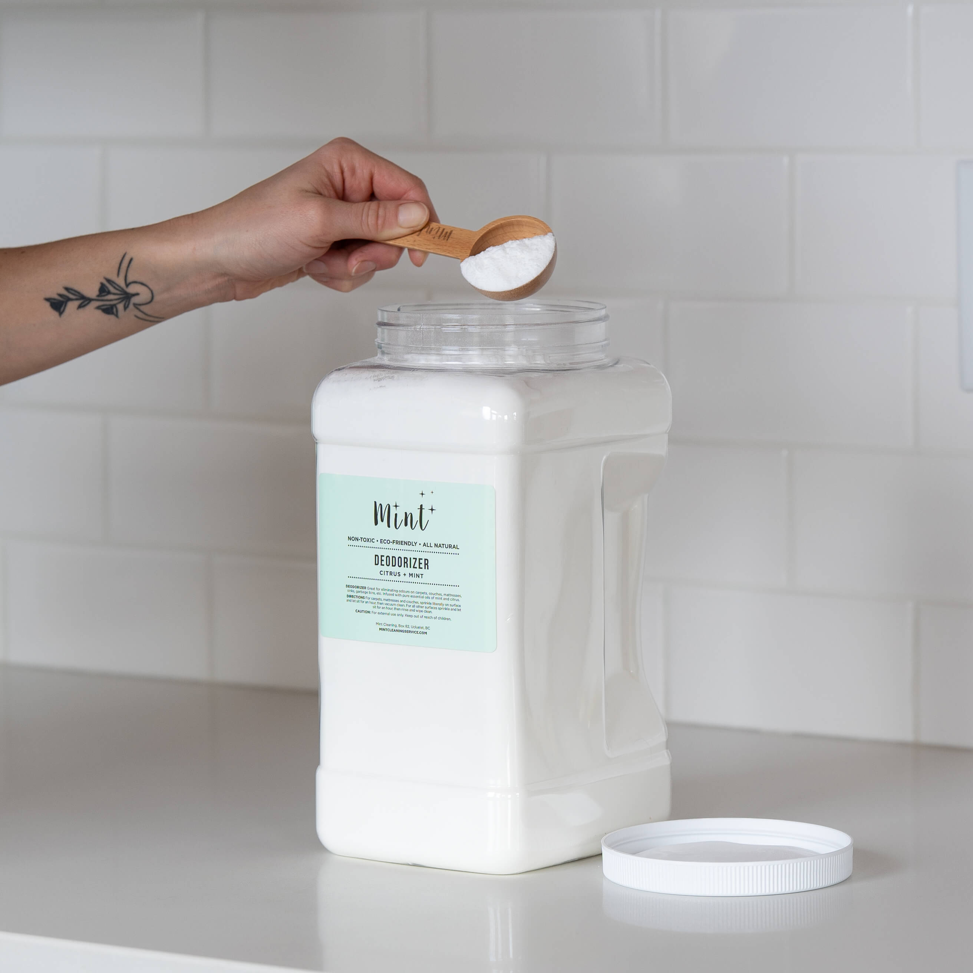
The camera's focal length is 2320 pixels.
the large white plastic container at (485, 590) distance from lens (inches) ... 40.7
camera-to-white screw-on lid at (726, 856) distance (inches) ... 41.7
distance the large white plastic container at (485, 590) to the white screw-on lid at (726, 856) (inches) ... 6.6
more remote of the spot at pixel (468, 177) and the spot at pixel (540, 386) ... spot at pixel (468, 177)
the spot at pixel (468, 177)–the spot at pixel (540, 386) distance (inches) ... 14.9
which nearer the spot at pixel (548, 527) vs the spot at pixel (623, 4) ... spot at pixel (548, 527)
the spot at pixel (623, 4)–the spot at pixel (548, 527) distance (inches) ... 16.1
